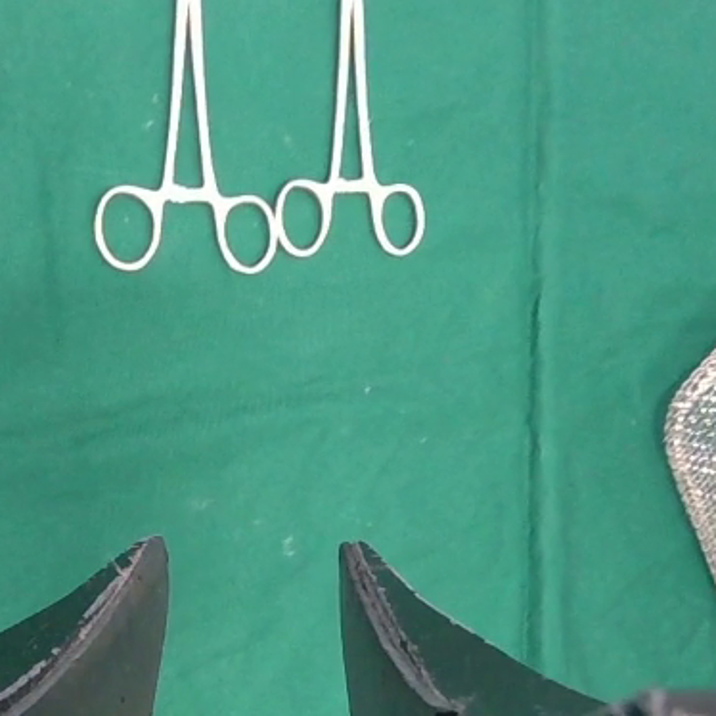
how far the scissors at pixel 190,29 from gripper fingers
0.208 meters

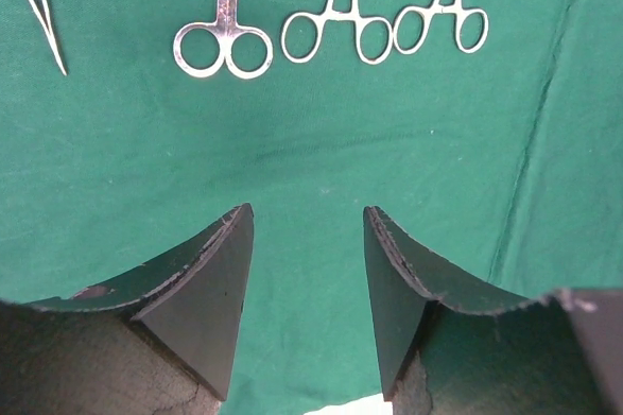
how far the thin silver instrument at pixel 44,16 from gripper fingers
0.160 meters

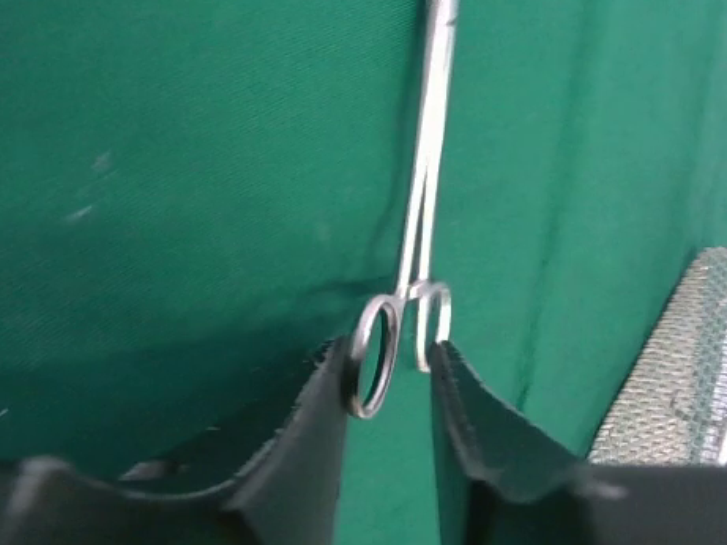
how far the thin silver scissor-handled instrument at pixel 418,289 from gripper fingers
0.032 meters

